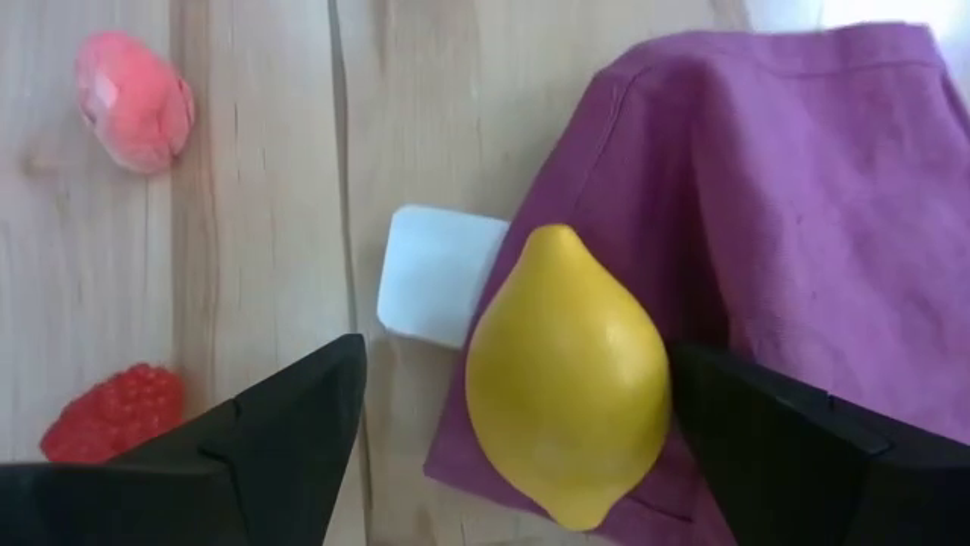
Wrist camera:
To reach the yellow lemon, which way would the purple cloth at [773, 197] need to slide across the image, right or left?
Answer:
left
Toward the purple cloth at [773, 197] in the image: is the yellow lemon moved up or down?
Answer:
up
To put the small white tag at the purple cloth at [773, 197], which way in the frame must it move? Answer with up or down.
Answer:
up
Looking at this image, is the gripper to the left of the small white tag?
Answer:
No.
Is it true that advancing the gripper 1.2 cm would make its fingertips undershoot the small white tag?
Answer:
Yes.
